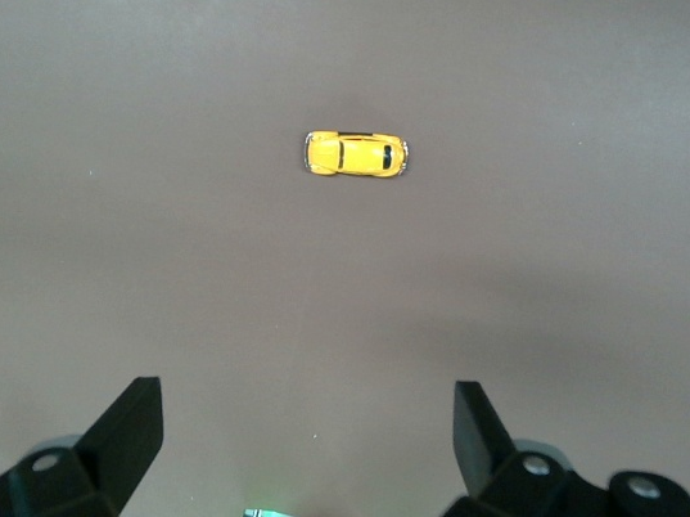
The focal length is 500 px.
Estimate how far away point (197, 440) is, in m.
0.638
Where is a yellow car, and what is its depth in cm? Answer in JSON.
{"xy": [332, 151], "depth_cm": 53.0}
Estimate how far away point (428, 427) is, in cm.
62.6
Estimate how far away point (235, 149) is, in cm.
56.6
